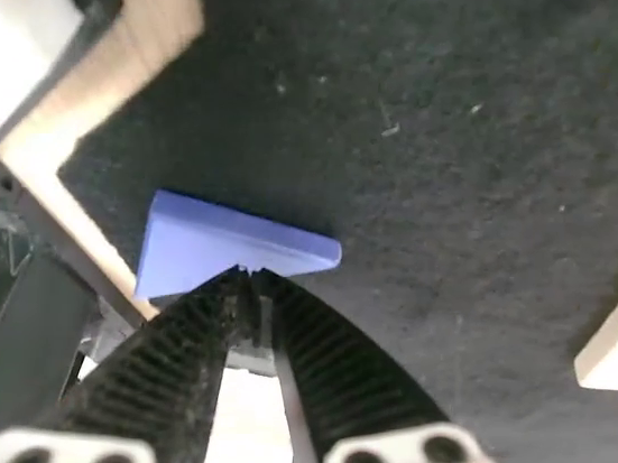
> depth check: point (3, 293) vs point (58, 25), which is farther
point (3, 293)
> What's the camera's distance to point (564, 448)? [meters]
0.257
> How far off is point (241, 11) from whoever took this picture? [meters]
0.077
> Does point (554, 63) appear closer to the camera than point (532, 374) in this picture? Return a boolean.
true
> does point (306, 5) exceed 0.1 metres in distance from the camera
Return a boolean.
false
> What's the as-the-crow-flies distance from point (532, 374) to point (241, 11)? [meters]
0.161
